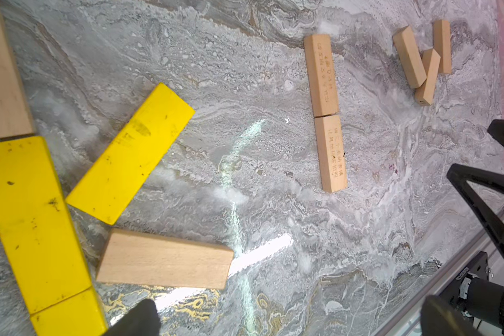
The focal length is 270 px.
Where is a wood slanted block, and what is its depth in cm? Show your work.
Position in the image: (166, 260)
Edges: (103, 254), (228, 274)
Apparent span = sqrt((228 - 103)^2 + (274 - 254)^2) = 127 px
Physical span ≈ 8.8 cm
Distance from the camera = focal length * physical span / apparent span = 270 * 8.8 / 127 = 18.7 cm
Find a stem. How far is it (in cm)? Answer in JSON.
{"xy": [28, 220], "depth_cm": 14.9}
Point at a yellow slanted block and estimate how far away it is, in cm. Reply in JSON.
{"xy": [130, 155], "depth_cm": 17.8}
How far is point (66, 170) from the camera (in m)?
0.170
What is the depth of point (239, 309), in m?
0.243
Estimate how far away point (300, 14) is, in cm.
27.3
